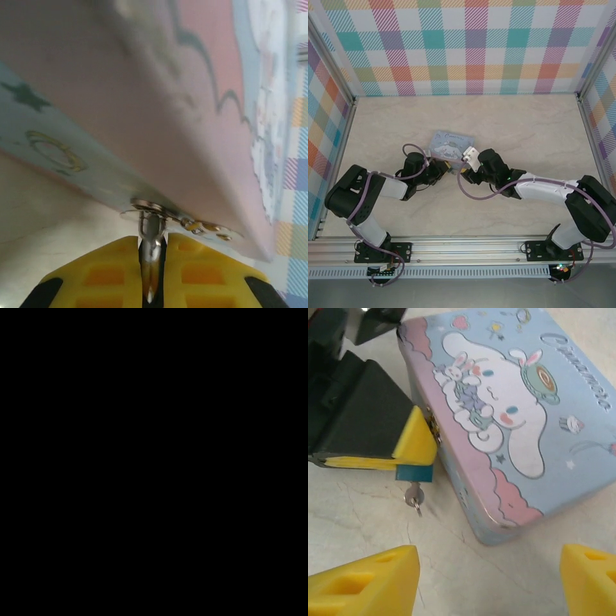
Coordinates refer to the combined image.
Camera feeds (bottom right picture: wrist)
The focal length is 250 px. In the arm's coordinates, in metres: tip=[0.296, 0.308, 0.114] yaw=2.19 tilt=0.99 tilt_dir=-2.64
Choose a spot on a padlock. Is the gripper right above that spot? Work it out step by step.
Padlock: pixel (414, 473)
Spot straight below the gripper: (465, 581)
Gap right in the picture: about -0.040 m
Gap up in the picture: about 0.063 m
Picture right, in the arm's axes = (cos(yaw), sin(yaw)) = (cos(2.19), sin(2.19)) = (-0.580, 0.814)
Picture up, in the arm's axes = (-sin(yaw), cos(yaw)) = (-0.814, -0.580)
Move = gap right * picture right + gap up * picture up = -0.040 * (-0.580, 0.814) + 0.063 * (-0.814, -0.580) = (-0.028, -0.069) m
New position = tip + move = (0.296, 0.308) + (-0.028, -0.069) = (0.268, 0.239) m
Length of the move = sqrt((-0.028)^2 + (-0.069)^2) = 0.074 m
Lined up (within 0.02 m)? 0.074 >= 0.02, so no
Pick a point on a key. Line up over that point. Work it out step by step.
Key: pixel (414, 496)
Spot straight below the gripper: (465, 581)
Gap right in the picture: about -0.040 m
Gap up in the picture: about 0.052 m
Picture right, in the arm's axes = (cos(yaw), sin(yaw)) = (cos(2.19), sin(2.19)) = (-0.580, 0.814)
Picture up, in the arm's axes = (-sin(yaw), cos(yaw)) = (-0.814, -0.580)
Move = gap right * picture right + gap up * picture up = -0.040 * (-0.580, 0.814) + 0.052 * (-0.814, -0.580) = (-0.019, -0.063) m
New position = tip + move = (0.296, 0.308) + (-0.019, -0.063) = (0.277, 0.245) m
Length of the move = sqrt((-0.019)^2 + (-0.063)^2) = 0.066 m
Already lined up (within 0.02 m)? 0.066 >= 0.02, so no
